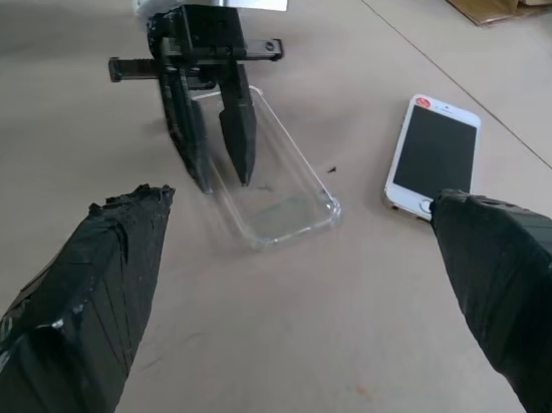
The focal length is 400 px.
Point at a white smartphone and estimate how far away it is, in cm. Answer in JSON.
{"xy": [436, 154], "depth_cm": 27.2}
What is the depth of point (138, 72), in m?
0.218
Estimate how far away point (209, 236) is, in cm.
21.9
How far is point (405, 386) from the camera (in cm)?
18.0
